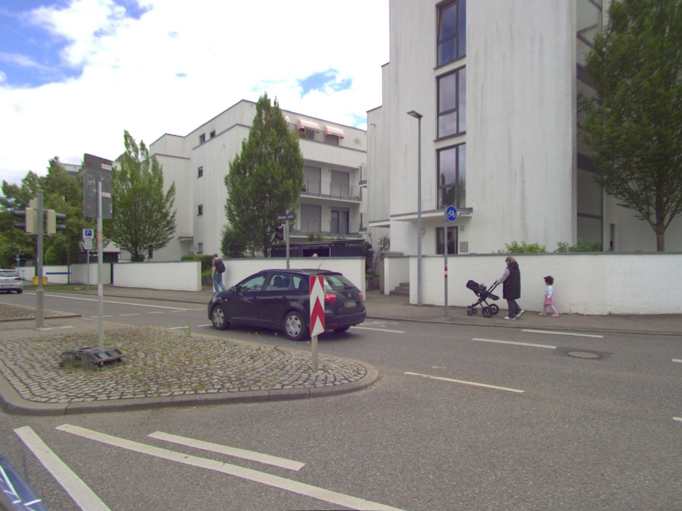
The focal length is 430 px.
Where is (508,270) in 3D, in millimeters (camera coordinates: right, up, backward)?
(4219, -356, -10776)

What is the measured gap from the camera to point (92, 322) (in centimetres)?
1131

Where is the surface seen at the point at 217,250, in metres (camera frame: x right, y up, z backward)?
(-8.68, 0.37, -29.73)

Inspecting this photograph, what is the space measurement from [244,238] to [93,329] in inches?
534

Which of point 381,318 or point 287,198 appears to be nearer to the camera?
point 381,318

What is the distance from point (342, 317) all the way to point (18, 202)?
32.8 metres

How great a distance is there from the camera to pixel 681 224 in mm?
14066

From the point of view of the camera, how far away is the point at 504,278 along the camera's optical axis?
36.0ft

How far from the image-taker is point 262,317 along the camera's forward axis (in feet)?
29.8

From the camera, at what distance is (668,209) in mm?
12453

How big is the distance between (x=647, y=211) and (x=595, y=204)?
1656 millimetres

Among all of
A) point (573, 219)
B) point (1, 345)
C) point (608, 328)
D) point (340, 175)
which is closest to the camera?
point (1, 345)

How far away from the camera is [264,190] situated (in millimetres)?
20911

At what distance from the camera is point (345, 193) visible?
3456 centimetres

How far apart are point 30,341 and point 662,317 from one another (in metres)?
14.0

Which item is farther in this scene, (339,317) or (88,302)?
(88,302)

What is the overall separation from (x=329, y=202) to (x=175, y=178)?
13866 mm

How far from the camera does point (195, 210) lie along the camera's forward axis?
33.1 meters

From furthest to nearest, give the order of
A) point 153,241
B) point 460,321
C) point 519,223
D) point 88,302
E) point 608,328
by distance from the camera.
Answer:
point 153,241
point 88,302
point 519,223
point 460,321
point 608,328

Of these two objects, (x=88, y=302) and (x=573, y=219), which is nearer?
(x=573, y=219)

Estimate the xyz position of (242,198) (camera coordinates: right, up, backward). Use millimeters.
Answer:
(-5071, 2870, -21852)

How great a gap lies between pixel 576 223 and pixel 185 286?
18737 millimetres

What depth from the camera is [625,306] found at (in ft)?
36.4
